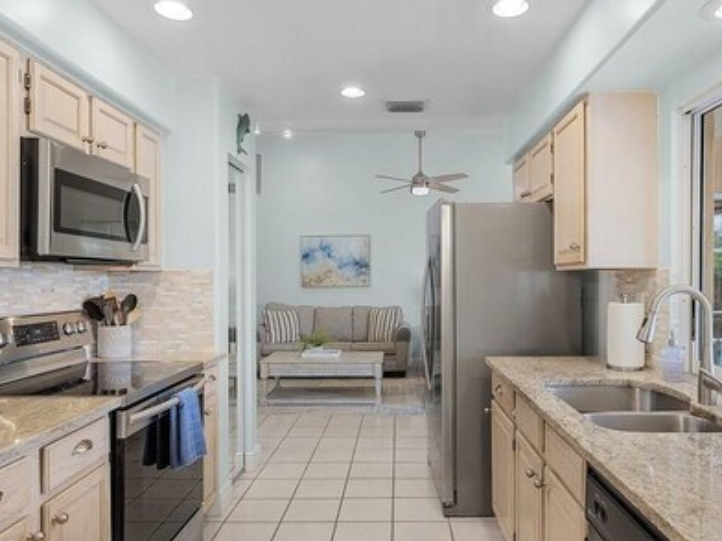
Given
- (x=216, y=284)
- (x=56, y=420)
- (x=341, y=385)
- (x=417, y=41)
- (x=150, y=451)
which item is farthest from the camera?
(x=341, y=385)

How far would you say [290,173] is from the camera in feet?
26.0

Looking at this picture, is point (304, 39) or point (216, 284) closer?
point (304, 39)

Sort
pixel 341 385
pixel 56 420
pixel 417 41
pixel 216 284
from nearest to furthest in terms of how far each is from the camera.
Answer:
pixel 56 420 → pixel 417 41 → pixel 216 284 → pixel 341 385

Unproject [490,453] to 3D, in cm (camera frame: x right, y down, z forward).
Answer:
(73, 102, 302)

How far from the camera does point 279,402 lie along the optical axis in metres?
5.93

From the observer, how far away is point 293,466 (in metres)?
3.95

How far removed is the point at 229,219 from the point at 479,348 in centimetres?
179

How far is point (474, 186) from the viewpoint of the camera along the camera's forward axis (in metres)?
7.61

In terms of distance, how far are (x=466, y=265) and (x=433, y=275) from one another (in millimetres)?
352

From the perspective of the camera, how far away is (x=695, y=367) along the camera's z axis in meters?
2.28

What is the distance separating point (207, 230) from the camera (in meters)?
3.31

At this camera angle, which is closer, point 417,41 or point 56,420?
point 56,420

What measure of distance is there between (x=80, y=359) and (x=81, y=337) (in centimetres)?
11

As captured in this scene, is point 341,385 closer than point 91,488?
No

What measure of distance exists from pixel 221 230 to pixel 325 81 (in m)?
1.07

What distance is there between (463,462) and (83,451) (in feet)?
6.34

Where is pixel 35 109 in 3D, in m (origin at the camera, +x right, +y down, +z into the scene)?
(-1.19, -0.60, 2.25)

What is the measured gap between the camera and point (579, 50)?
2.38m

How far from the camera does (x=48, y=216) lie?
221 centimetres

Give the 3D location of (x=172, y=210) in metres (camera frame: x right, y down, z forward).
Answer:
(-1.05, -0.34, 3.34)

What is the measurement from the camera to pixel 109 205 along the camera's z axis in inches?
104

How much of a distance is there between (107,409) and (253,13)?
1723 millimetres
